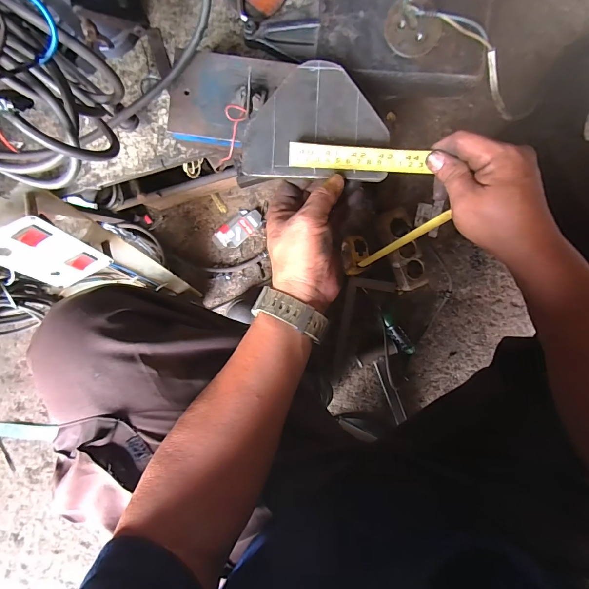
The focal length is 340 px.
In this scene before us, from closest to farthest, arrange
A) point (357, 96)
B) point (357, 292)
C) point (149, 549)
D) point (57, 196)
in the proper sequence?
1. point (149, 549)
2. point (357, 96)
3. point (57, 196)
4. point (357, 292)

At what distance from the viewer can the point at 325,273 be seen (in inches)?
12.28

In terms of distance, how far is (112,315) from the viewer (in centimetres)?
27.7

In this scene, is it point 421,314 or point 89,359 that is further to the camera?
point 421,314

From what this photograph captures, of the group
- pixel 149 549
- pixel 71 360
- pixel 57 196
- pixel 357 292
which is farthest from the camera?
pixel 357 292

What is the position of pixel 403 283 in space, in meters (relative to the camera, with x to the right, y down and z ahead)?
(0.219, -0.023, 0.677)

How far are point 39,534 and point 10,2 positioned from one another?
98.0 centimetres

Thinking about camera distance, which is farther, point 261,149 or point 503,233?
point 261,149

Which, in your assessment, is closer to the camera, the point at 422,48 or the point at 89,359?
the point at 89,359

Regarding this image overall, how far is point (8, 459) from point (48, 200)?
67.8cm

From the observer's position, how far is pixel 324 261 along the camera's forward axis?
1.005ft

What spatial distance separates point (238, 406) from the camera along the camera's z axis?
0.277 m

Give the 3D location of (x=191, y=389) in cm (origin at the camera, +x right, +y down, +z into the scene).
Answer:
(-9.4, 8.7, 30.8)

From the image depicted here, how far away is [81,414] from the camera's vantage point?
27.4 centimetres

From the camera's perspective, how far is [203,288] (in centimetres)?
70.4

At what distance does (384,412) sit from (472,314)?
0.282m

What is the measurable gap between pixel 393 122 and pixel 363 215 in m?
0.189

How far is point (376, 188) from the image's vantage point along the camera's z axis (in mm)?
698

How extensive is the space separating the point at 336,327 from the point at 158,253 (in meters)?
0.397

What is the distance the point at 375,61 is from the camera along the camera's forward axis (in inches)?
13.54

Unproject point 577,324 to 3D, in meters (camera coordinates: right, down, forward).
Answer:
(0.230, 0.024, 0.274)

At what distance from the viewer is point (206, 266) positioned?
698 millimetres

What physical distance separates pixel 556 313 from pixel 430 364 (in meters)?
0.470
